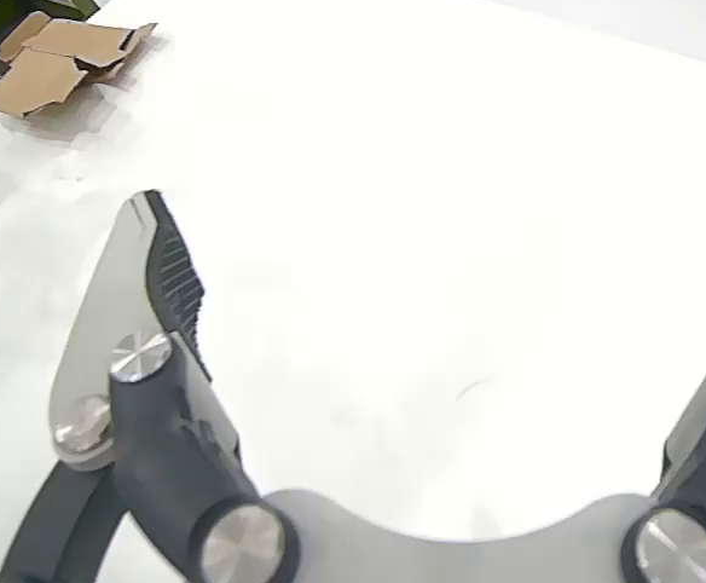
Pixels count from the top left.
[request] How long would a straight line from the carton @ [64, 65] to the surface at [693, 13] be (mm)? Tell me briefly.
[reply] 1140 millimetres or so.
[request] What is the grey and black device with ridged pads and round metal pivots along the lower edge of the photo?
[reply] Gripper
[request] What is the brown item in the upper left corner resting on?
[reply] A white surface
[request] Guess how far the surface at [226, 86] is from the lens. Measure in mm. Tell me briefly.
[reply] The surface at [226, 86] sits about 576 millimetres away.
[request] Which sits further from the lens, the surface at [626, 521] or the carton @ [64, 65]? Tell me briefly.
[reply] Probably the carton @ [64, 65].
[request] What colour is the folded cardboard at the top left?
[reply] Light brown
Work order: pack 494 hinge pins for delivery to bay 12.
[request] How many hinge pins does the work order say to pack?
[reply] The work order says to pack 494 hinge pins.
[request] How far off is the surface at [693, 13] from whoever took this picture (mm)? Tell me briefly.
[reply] Looks like 1027 millimetres.
